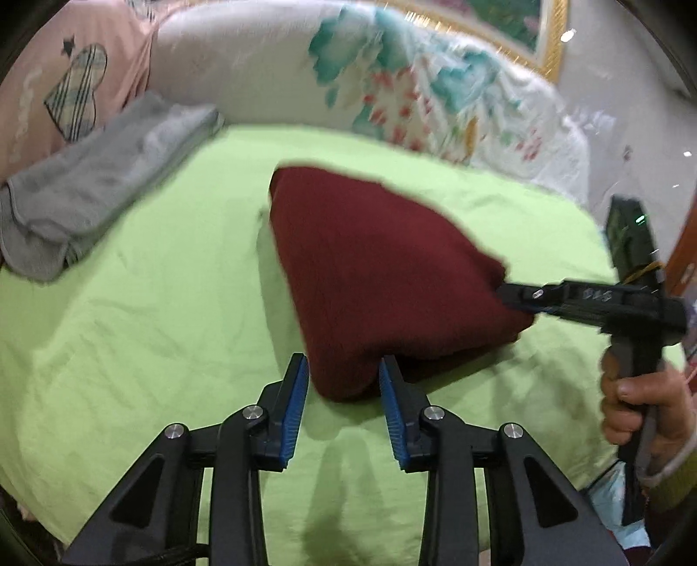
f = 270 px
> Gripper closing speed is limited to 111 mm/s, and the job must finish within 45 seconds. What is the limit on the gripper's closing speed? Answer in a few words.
111 mm/s
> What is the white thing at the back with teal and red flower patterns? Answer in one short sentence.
It is a padded, floral-patterned headboard or cushion.
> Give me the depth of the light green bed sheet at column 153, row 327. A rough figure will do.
18 cm
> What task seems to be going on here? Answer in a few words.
Folding a piece of clothing
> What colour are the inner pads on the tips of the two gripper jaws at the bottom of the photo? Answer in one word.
Blue
